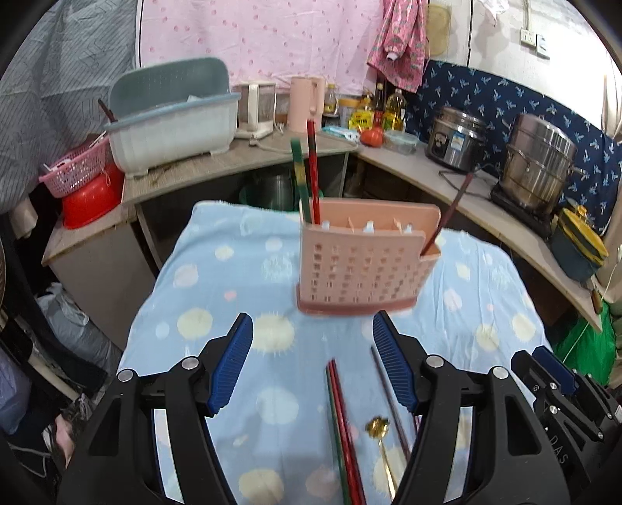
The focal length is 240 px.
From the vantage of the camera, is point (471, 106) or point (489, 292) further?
point (471, 106)

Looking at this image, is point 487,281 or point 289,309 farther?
point 487,281

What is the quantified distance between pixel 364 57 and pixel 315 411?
4.727 feet

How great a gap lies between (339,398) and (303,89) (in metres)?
0.97

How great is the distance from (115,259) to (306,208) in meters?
0.64

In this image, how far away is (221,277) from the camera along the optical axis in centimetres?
35.9

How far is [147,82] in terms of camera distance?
0.46 meters

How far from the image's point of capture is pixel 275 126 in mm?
908

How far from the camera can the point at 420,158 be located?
901 mm

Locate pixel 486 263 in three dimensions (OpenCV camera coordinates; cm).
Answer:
(36.9, 2.3, 40.8)

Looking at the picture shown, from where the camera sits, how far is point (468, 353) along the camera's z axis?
274 millimetres

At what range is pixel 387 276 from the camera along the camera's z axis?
284 mm

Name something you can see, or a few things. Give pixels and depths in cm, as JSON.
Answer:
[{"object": "soft blue cloth", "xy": [218, 295], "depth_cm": 33.3}, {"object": "pink perforated plastic holder", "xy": [364, 264], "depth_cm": 26.8}, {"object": "green chopstick", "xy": [298, 175], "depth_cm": 18.5}]

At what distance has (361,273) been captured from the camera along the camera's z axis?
278 millimetres

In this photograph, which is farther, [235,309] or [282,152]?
[282,152]

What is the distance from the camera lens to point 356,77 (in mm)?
1028

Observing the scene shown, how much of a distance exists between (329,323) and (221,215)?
29.9 cm

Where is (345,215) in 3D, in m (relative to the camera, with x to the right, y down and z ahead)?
(0.042, -0.046, 0.294)
